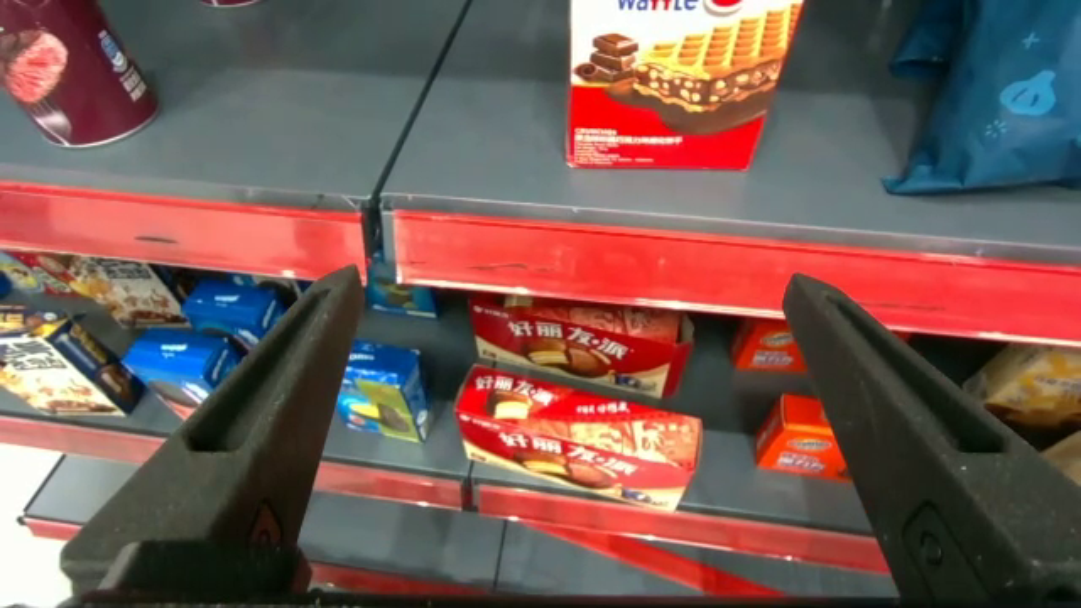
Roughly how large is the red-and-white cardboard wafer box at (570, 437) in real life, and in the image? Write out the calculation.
Physical span ≈ 23.2 cm
Opposite edges: (457, 410), (695, 468)
Span in pixels = √((695 − 457)² + (468 − 410)²) = 245 px
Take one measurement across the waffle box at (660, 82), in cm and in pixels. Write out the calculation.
Physical span ≈ 9.7 cm
Opposite edges: (569, 81), (775, 85)
Span in pixels = √((775 − 569)² + (85 − 81)²) = 206 px
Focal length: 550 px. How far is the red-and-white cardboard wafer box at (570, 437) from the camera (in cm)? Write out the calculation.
Depth = focal length × physical span ÷ span in pixels = 550 × 23.2 ÷ 245 = 52.1 cm
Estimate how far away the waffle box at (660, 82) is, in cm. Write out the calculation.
Depth = focal length × physical span ÷ span in pixels = 550 × 9.7 ÷ 206 = 25.9 cm
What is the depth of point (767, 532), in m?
0.573
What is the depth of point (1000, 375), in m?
0.583
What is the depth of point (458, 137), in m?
0.324
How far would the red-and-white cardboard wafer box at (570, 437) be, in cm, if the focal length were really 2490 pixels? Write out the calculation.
Depth = focal length × physical span ÷ span in pixels = 2490 × 23.2 ÷ 245 = 235.8 cm
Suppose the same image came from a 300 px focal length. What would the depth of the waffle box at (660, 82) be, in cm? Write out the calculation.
Depth = focal length × physical span ÷ span in pixels = 300 × 9.7 ÷ 206 = 14.1 cm
